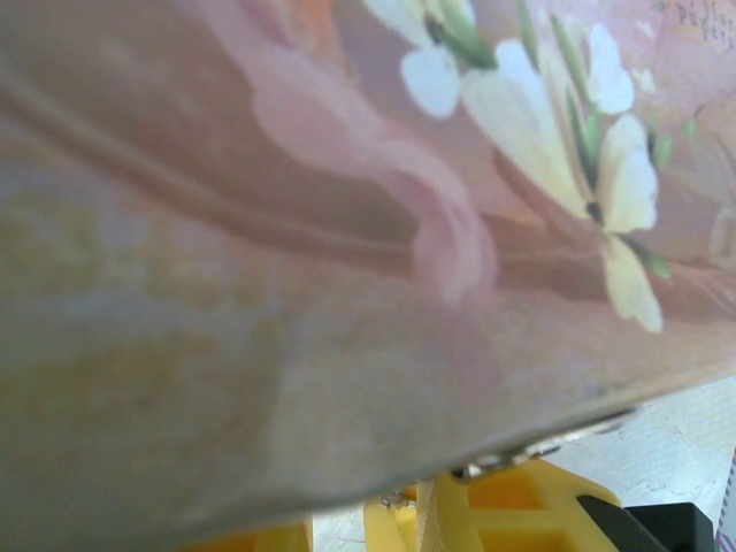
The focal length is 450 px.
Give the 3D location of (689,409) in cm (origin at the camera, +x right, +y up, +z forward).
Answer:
(28.9, -11.7, 39.4)

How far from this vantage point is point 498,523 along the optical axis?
5.8 cm

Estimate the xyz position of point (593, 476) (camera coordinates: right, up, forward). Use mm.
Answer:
(162, -139, 312)

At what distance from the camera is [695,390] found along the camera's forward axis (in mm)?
395

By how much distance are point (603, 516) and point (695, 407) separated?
441mm

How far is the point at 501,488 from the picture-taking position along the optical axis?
6.6 centimetres

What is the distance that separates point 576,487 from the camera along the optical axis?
0.065 meters

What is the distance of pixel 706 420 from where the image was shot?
0.419 meters

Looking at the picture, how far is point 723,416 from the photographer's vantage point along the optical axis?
444 mm

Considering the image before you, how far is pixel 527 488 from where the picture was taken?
2.55 inches

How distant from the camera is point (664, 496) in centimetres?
38.3

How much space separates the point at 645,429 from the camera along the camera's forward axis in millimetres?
350

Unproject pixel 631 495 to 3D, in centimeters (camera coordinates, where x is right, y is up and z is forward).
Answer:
(21.1, -17.0, 34.9)
